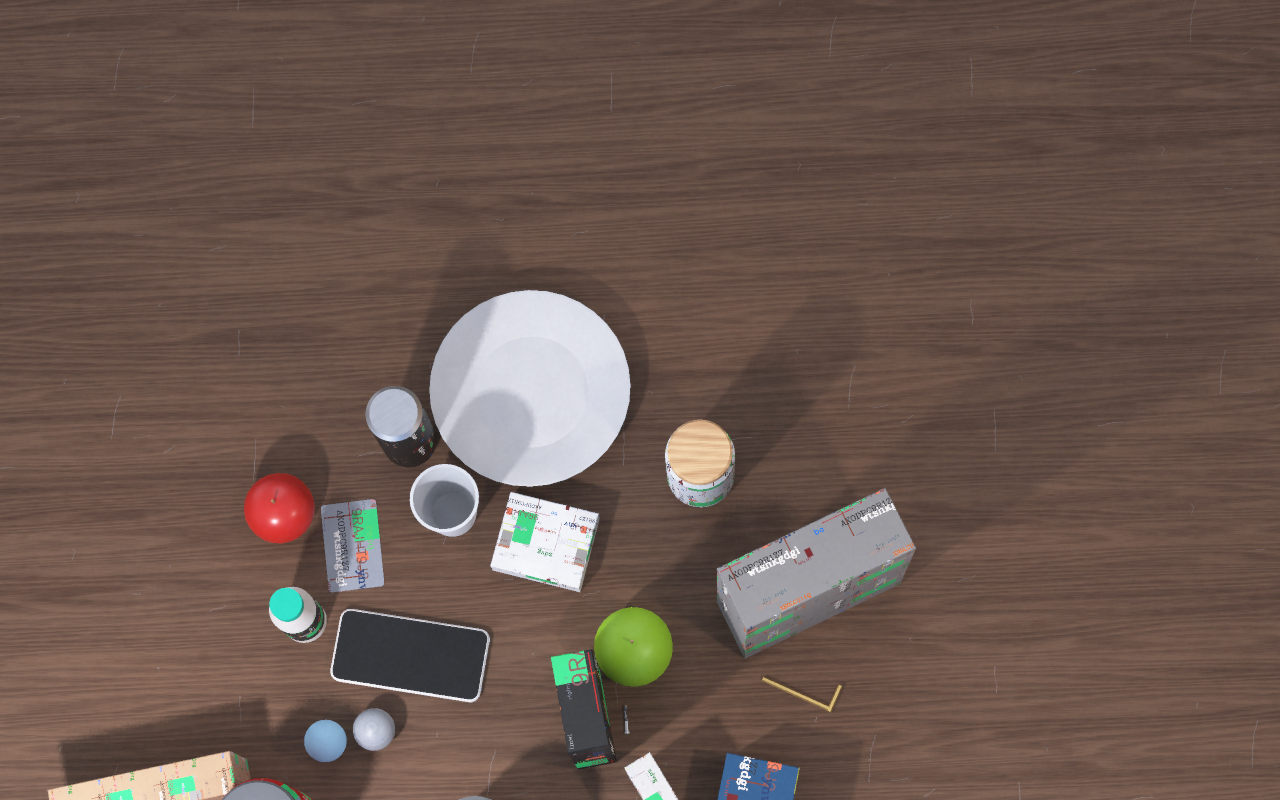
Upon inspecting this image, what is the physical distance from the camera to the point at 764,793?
2450mm

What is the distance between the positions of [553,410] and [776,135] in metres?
0.356

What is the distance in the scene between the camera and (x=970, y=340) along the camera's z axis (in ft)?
8.519

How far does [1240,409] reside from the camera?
2.574 metres

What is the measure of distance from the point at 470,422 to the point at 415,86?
1.158 ft

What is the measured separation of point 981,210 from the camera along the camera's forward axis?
262.5 cm

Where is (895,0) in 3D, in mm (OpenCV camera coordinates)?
(257, -402, 2675)

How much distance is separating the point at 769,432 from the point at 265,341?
0.504m

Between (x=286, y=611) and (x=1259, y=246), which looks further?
(x=1259, y=246)

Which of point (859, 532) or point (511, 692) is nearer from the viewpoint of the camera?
point (859, 532)

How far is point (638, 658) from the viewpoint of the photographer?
247.2 centimetres

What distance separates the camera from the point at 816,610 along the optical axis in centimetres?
243.4

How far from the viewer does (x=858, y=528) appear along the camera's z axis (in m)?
2.344

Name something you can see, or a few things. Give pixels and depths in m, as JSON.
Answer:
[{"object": "jar", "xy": [700, 463], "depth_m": 2.456}, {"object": "cup", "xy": [445, 499], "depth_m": 2.573}]

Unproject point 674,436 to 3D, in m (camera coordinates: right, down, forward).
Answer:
(0.032, 0.034, 2.462)

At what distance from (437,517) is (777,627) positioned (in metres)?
0.367

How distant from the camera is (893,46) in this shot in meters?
2.664
